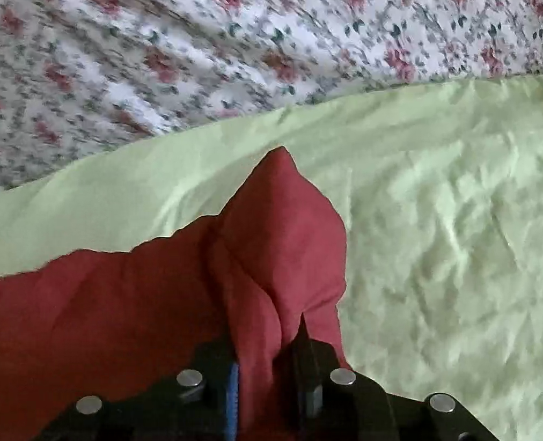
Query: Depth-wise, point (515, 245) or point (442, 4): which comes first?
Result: point (515, 245)
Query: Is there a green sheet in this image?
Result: yes
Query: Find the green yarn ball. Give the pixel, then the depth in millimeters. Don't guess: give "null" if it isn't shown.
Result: null
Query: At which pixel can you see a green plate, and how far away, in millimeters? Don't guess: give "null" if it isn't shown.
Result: null
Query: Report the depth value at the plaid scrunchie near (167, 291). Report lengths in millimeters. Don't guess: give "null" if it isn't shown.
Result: null
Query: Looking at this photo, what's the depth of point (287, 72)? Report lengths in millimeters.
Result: 367 mm
